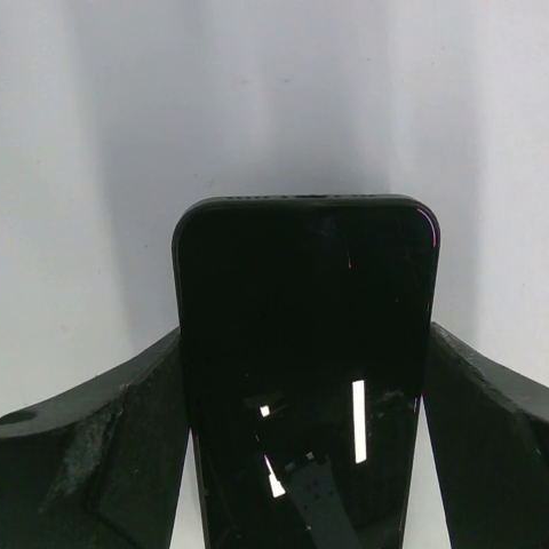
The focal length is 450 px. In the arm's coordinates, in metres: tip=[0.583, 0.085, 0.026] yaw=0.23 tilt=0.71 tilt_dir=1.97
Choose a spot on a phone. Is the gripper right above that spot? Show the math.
Phone: pixel (305, 292)
Spot straight below the gripper: (310, 331)
Gap right in the image: about 0.002 m
Gap up in the image: about 0.018 m
Image right, in the arm's axes = (cos(yaw), sin(yaw)) = (cos(0.23), sin(0.23)) = (0.974, 0.228)
Image up, in the arm's axes = (-sin(yaw), cos(yaw)) = (-0.228, 0.974)
Move = gap right * image right + gap up * image up = 0.002 * (0.974, 0.228) + 0.018 * (-0.228, 0.974) = (-0.002, 0.018) m
Goal = tip + move = (0.583, 0.085) + (-0.002, 0.018) = (0.581, 0.103) m
Distance to move = sqrt((-0.002)^2 + 0.018^2) = 0.018 m
Lined up (within 0.02 m)? 0.018 < 0.02, so yes
